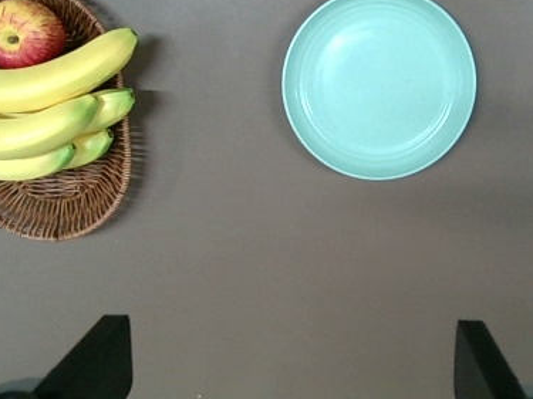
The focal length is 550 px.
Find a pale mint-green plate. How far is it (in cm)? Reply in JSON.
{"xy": [378, 70], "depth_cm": 58.2}
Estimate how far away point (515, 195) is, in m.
0.607
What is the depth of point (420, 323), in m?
0.642
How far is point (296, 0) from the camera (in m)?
0.577
